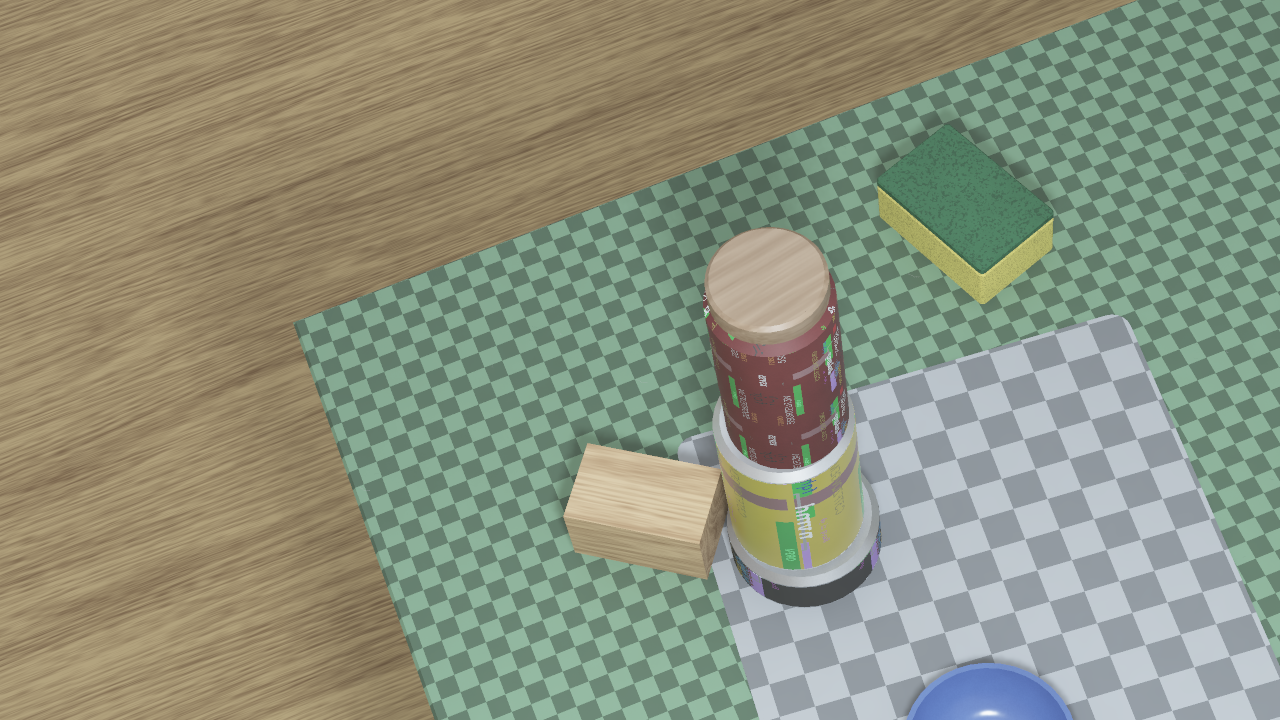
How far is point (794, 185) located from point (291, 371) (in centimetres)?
83.2

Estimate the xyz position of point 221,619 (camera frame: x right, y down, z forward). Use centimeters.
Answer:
(-35.8, 22.2, 213.9)

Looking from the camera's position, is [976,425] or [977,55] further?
[977,55]

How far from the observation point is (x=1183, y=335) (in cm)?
145.7

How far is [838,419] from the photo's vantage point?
125.8cm

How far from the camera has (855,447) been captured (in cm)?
130.6

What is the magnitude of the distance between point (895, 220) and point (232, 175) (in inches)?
40.63

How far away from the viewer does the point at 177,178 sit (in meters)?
2.386

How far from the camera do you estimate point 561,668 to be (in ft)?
4.587

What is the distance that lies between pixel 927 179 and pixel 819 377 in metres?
0.313

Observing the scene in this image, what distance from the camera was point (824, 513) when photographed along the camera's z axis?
4.322ft

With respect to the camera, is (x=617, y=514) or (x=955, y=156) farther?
(x=955, y=156)

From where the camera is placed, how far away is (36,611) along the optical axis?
7.106ft

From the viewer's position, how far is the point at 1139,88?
1549mm

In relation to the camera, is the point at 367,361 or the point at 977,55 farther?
the point at 977,55

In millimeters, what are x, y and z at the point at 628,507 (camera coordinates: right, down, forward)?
(-6, 82, 1392)

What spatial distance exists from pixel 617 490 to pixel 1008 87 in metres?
0.380
